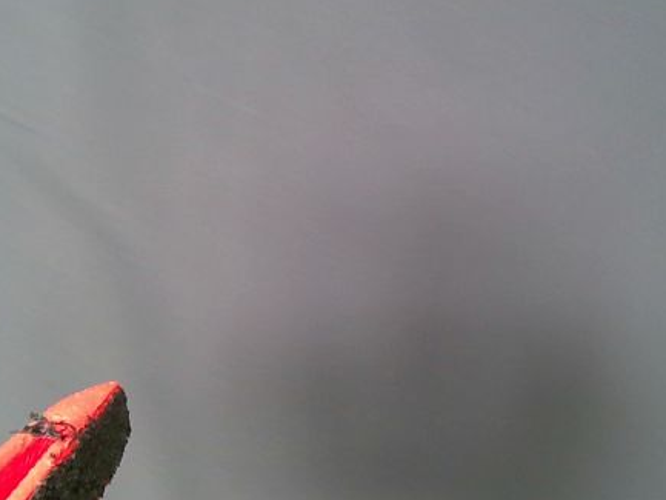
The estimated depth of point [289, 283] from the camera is 0.228 m.
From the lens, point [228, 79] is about 0.218 m away.
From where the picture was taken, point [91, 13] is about 0.208 m away.
